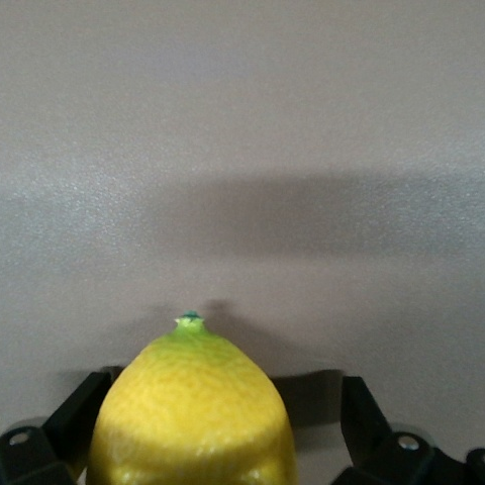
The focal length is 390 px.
In the left-right direction, the lemon @ (190,414) is displaced from the claw by 0.6 cm left.
From the viewpoint of this photo, the lemon @ (190,414) is 10.3 cm away.
